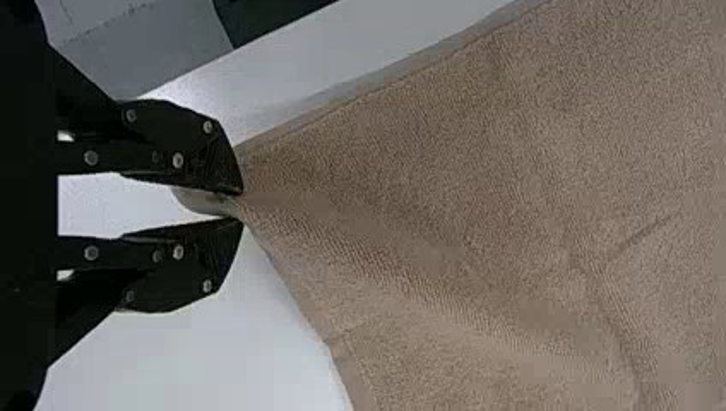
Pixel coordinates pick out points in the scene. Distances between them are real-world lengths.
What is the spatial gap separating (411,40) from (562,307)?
0.214m

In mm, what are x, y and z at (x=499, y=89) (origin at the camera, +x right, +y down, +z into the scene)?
(82, -72, 232)

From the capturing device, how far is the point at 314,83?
22.2cm

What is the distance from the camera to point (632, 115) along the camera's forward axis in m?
0.256

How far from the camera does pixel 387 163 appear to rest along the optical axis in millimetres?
245

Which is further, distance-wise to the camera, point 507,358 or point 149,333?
point 507,358

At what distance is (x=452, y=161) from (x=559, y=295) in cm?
12.6

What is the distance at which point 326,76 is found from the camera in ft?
0.727

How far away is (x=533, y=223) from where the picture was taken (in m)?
0.260

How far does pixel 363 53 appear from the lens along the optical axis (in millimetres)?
222

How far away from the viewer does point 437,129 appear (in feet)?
0.774

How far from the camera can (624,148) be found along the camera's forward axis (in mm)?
259

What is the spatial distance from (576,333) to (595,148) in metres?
0.135

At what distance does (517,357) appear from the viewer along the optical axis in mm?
268

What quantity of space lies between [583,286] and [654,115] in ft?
0.427

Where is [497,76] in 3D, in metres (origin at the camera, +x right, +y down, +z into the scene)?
(0.080, -0.079, 0.230)

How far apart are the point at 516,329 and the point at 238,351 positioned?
0.626 feet

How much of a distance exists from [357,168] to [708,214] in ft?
0.838

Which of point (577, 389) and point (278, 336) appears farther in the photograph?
point (577, 389)

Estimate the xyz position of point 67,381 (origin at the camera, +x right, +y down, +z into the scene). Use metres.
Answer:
(-0.190, 0.112, 0.233)

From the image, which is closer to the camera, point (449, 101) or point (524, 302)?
point (449, 101)
